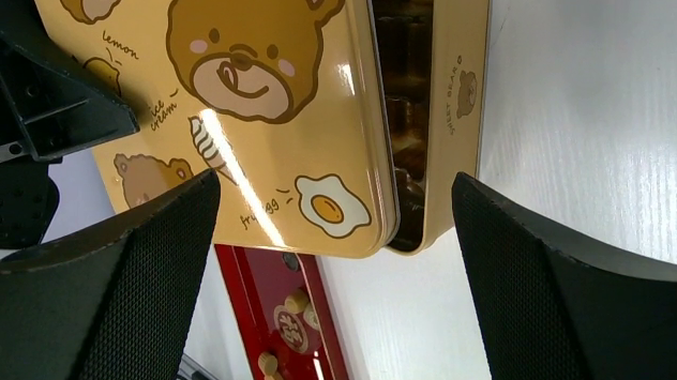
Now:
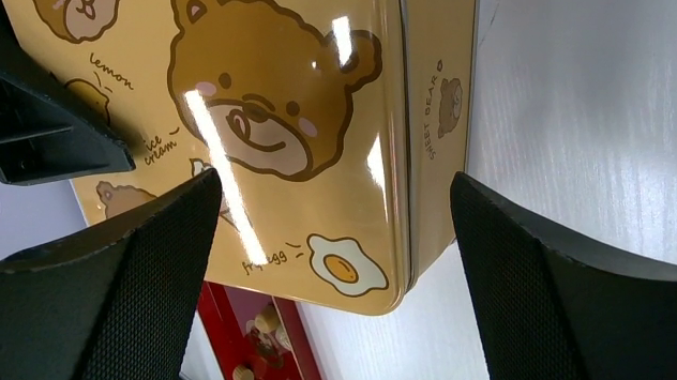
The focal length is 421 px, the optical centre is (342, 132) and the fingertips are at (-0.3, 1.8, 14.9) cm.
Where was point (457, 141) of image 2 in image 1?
[472, 125]
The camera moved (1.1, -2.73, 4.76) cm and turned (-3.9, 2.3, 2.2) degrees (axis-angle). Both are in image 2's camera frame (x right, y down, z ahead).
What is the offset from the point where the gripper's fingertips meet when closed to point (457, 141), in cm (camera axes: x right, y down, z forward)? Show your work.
In image 1: (472, 125)
Lens distortion: small
Corrected for the turn = (472, 125) rotated by (3.9, -2.3, -2.2) degrees = (453, 92)
Parallax in y = 92 − 141 = -49 px
Pixels from centre = 92 − 132 = -40 px
Depth = (focal length × move down − pixels from centre × move ahead) / parallax = (421 × (-2.73) − (-40) × 4.76) / (-49) = (-1149.33 − (-190.4)) / (-49) = -958.93 / (-49) = 19.6 cm
Right of the camera = (x − centre x) × depth / focal length = (457 − 342) × 19.6 / 421 = 5.4 cm
Down from the camera = (y − centre y) × depth / focal length = (141 − 132) × 19.6 / 421 = 0.4 cm
Offset = (right, down, depth) − fingertips = (5.4, 0.4, 19.6) − (-0.3, 1.8, 14.9) = (5.7, -1.4, 4.7) cm
If I closed now, would that point be between the fingertips? no
